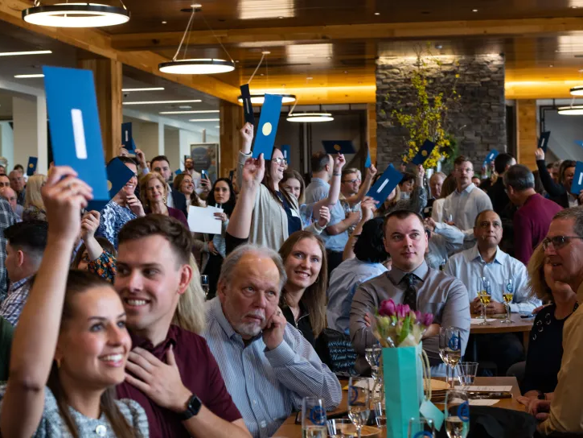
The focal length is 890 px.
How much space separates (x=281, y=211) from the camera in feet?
19.0

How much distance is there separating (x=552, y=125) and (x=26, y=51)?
14.4 m

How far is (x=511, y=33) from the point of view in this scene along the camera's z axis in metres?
12.4

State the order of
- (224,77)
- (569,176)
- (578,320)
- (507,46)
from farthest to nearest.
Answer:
(224,77) → (507,46) → (569,176) → (578,320)

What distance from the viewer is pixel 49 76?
1.59 metres

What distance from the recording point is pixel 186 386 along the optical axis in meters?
2.51

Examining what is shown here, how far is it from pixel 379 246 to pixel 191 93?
1373 centimetres

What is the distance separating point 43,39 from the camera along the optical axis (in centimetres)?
1099

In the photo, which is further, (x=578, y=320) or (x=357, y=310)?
(x=357, y=310)

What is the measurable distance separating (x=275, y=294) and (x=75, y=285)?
1407 mm

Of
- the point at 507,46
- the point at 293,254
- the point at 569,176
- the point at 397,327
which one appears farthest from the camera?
the point at 507,46

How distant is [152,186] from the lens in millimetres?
6341

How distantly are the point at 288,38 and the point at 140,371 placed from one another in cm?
1057

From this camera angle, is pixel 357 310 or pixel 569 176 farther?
pixel 569 176

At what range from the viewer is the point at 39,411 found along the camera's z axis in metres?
1.65

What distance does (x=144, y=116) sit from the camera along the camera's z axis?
24936 mm

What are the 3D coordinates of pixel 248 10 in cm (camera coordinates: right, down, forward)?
(-54, -261, 1114)

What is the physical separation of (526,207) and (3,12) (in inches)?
241

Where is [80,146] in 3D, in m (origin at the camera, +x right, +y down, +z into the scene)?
(-0.38, -0.13, 1.58)

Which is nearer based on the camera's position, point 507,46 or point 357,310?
point 357,310

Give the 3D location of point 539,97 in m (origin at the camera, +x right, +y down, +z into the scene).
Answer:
(5.97, -2.94, 21.64)

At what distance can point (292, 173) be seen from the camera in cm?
738

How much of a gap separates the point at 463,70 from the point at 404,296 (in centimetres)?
1054
